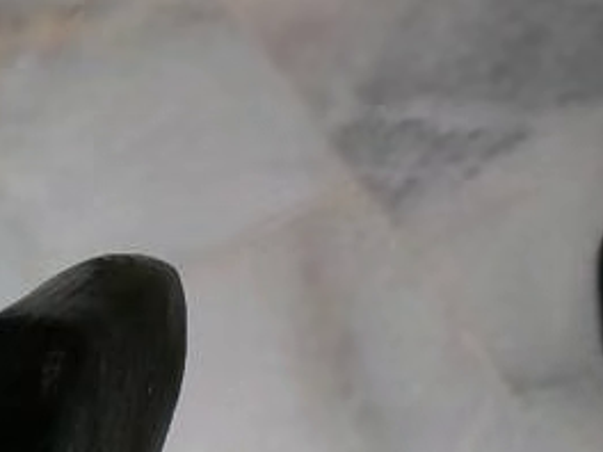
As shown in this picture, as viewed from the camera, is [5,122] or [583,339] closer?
[583,339]

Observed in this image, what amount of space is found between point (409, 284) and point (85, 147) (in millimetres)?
267

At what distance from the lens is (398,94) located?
0.67 m

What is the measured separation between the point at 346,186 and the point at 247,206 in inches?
2.96

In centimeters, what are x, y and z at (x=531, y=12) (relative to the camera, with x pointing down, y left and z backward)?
(-15.3, -16.4, -64.8)

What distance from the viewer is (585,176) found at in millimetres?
638

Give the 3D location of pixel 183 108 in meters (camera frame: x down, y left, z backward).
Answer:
(-0.088, 0.087, -0.701)

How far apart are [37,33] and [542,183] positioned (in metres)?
0.40

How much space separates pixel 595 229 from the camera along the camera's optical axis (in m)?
0.64

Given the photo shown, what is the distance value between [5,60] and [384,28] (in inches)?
11.62

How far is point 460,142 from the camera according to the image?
2.159 feet

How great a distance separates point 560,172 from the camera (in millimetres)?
642

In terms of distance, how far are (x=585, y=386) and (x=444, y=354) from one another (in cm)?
10.2

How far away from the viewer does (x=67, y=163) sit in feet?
2.37

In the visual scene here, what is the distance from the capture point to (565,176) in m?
0.64

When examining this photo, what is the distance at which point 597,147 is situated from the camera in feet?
2.09

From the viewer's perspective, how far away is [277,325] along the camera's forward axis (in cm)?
68.7

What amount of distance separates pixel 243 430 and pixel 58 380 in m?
0.64

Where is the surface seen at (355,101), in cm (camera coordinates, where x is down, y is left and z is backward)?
(-9.1, -4.0, -67.4)
